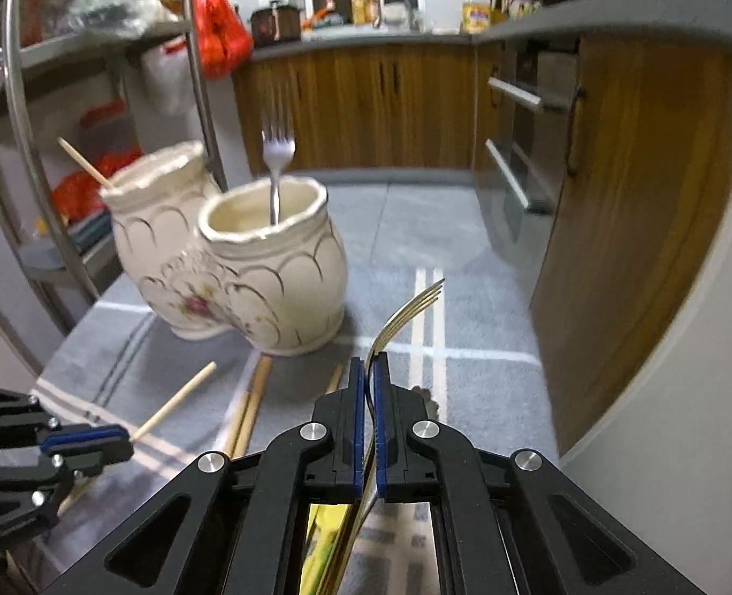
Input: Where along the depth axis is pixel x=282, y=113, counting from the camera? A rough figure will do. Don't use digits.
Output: two hundred seven millimetres
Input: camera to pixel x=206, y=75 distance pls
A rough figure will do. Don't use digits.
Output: one thousand sixty-eight millimetres
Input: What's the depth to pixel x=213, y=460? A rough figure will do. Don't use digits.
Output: sixty-eight millimetres
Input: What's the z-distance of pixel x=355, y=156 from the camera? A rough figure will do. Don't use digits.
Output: one thousand five hundred fifty millimetres
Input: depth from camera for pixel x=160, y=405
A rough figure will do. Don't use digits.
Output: one hundred ninety-one millimetres
